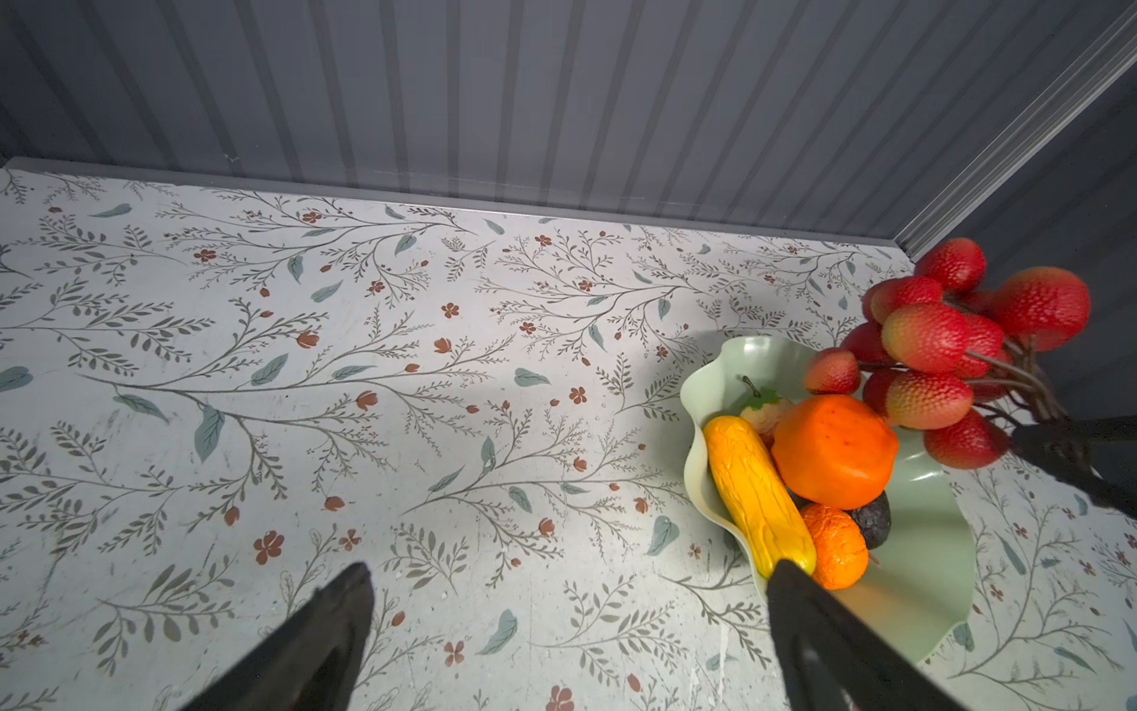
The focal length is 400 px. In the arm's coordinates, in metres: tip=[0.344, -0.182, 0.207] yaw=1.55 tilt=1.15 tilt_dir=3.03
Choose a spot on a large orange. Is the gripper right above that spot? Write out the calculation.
Large orange: pixel (835, 448)
Where the gripper would land: (497, 655)
Offset right in the picture ~ 0.201 m
Offset up in the picture ~ 0.099 m
Picture right, in the arm's axes = (cos(yaw), sin(yaw)) = (cos(1.55), sin(1.55)) = (0.021, 1.000)
Picture up, in the arm's axes = (-sin(yaw), cos(yaw)) = (-1.000, 0.021)
Move = offset right * picture right + offset up * picture up = 0.201 * (0.021, 1.000) + 0.099 * (-1.000, 0.021) = (-0.095, 0.203) m
New position = tip + move = (0.344, -0.182) + (-0.095, 0.203) = (0.249, 0.021) m
Distance to move = sqrt((-0.095)**2 + 0.203**2) = 0.224 m
Lined up (within 0.02 m)? 0.224 >= 0.02, so no
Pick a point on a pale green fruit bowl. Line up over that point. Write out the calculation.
Pale green fruit bowl: pixel (909, 598)
Where the gripper would land: (497, 655)
Offset right in the picture ~ 0.274 m
Offset up in the picture ~ 0.029 m
Picture right, in the arm's axes = (cos(yaw), sin(yaw)) = (cos(1.55), sin(1.55)) = (0.021, 1.000)
Picture up, in the arm's axes = (-sin(yaw), cos(yaw)) = (-1.000, 0.021)
Move = offset right * picture right + offset up * picture up = 0.274 * (0.021, 1.000) + 0.029 * (-1.000, 0.021) = (-0.023, 0.275) m
New position = tip + move = (0.344, -0.182) + (-0.023, 0.275) = (0.321, 0.093) m
Distance to move = sqrt((-0.023)**2 + 0.275**2) = 0.276 m
Lined up before moving (within 0.02 m)? 0.276 >= 0.02, so no
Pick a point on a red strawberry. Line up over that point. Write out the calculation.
Red strawberry: pixel (953, 262)
Where the gripper would land: (497, 655)
Offset right in the picture ~ 0.258 m
Offset up in the picture ~ 0.183 m
Picture right, in the arm's axes = (cos(yaw), sin(yaw)) = (cos(1.55), sin(1.55)) = (0.021, 1.000)
Picture up, in the arm's axes = (-sin(yaw), cos(yaw)) = (-1.000, 0.021)
Move = offset right * picture right + offset up * picture up = 0.258 * (0.021, 1.000) + 0.183 * (-1.000, 0.021) = (-0.178, 0.262) m
New position = tip + move = (0.344, -0.182) + (-0.178, 0.262) = (0.166, 0.080) m
Distance to move = sqrt((-0.178)**2 + 0.262**2) = 0.317 m
Lined up before moving (within 0.02 m)? 0.317 >= 0.02, so no
